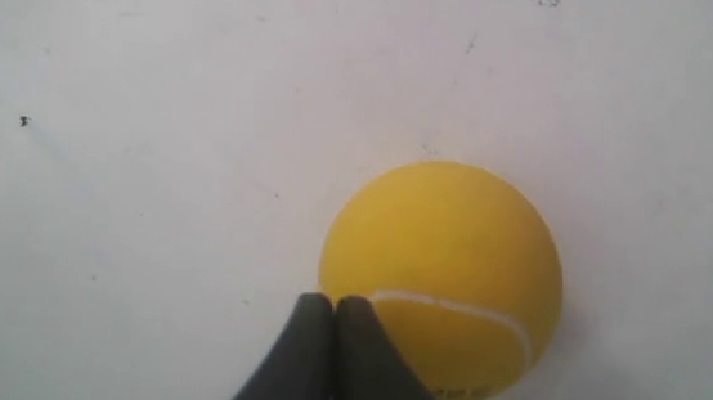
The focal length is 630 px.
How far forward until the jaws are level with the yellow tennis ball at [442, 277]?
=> Estimated 0.9cm.
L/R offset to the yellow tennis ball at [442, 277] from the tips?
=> I'd say 2.2cm to the right.
